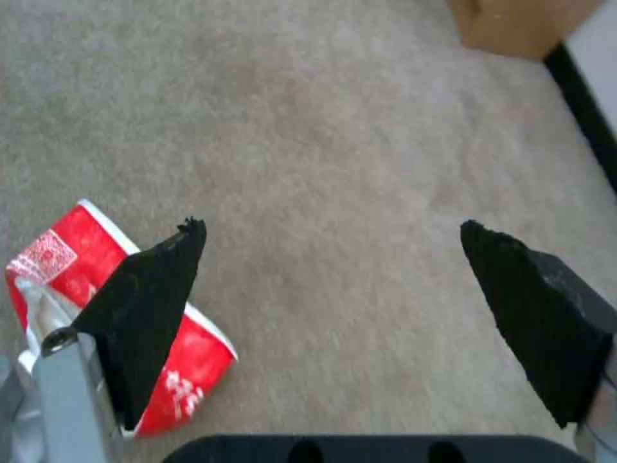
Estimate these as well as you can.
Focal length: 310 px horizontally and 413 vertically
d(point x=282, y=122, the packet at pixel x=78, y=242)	225 millimeters.
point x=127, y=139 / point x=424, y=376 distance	354 millimeters.
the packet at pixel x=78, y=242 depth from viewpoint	245 millimeters.
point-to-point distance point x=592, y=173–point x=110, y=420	870 millimeters.
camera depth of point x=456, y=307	389 millimeters.
